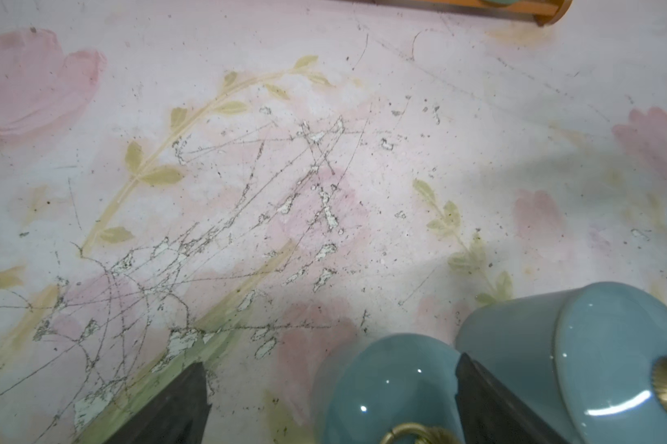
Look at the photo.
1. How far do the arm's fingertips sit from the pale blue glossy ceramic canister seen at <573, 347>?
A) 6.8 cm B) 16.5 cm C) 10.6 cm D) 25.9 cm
C) 10.6 cm
